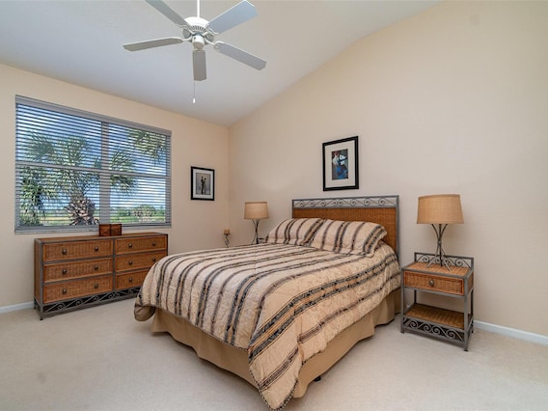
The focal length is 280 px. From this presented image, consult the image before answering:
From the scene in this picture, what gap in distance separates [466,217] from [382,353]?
1615 millimetres

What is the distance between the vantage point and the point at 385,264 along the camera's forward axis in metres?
2.86

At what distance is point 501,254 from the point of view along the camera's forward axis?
2617 mm

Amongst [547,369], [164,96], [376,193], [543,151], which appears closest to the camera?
[547,369]

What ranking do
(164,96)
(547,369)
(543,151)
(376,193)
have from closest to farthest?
(547,369) < (543,151) < (376,193) < (164,96)

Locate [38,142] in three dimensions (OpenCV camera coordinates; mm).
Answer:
(-2860, -766, 3450)

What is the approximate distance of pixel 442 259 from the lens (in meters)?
2.72

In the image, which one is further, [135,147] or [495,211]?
[135,147]

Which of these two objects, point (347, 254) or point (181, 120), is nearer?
point (347, 254)

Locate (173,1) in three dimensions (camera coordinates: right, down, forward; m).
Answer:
(-0.94, -1.90, 2.63)

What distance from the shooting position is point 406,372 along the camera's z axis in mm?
2010

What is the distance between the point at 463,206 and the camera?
2.81 m

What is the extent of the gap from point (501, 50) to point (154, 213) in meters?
4.74

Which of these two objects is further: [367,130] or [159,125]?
[159,125]

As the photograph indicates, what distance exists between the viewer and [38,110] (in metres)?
3.44

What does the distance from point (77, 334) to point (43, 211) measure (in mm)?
1717

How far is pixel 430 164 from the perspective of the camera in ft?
9.95

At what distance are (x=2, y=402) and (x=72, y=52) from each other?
10.5 ft

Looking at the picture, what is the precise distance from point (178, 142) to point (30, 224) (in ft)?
7.41

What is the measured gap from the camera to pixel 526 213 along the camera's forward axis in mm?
2488

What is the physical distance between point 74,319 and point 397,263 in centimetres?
356

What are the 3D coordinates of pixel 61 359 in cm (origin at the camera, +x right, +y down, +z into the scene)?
(-167, 121, 223)

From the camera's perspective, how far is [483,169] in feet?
8.84
